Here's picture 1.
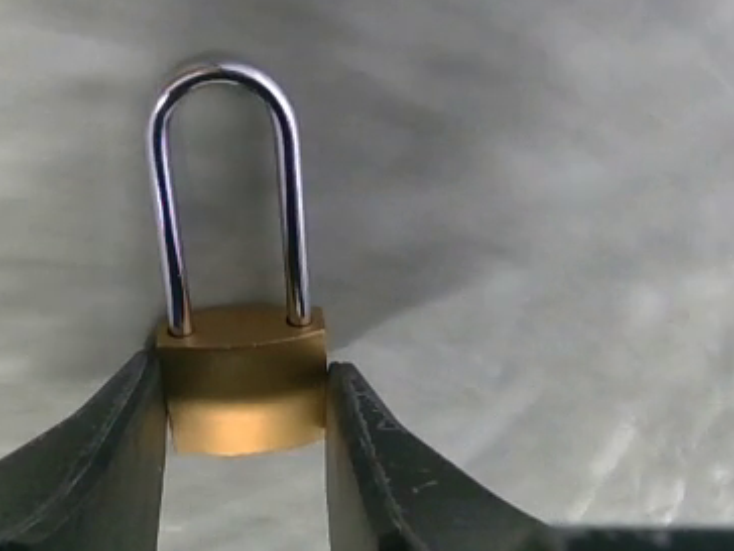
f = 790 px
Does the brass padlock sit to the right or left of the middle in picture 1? Left.
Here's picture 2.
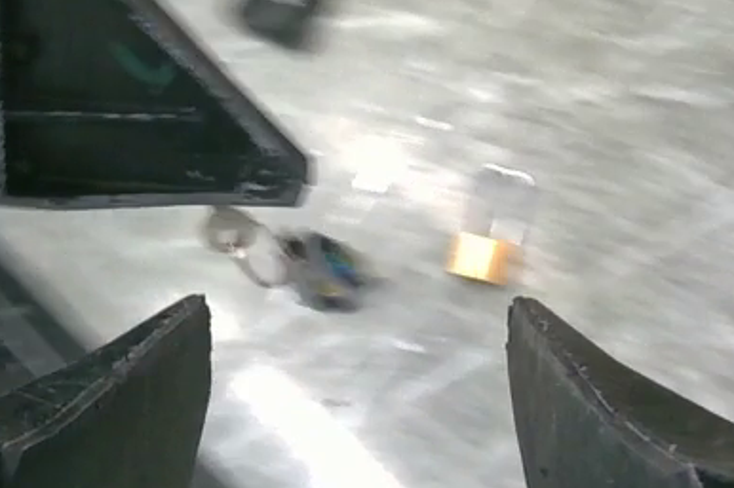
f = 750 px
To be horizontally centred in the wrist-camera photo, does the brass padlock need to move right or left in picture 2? Left.
